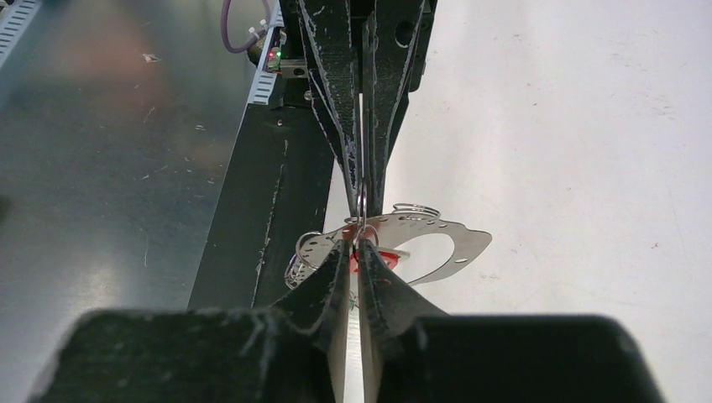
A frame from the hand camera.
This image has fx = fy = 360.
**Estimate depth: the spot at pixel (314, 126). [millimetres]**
483 mm

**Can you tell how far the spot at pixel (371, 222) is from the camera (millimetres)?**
179 mm

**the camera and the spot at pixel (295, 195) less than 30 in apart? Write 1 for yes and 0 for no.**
1

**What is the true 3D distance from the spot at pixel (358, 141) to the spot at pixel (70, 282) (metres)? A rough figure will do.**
0.39 m

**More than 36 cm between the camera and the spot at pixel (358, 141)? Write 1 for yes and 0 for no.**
0

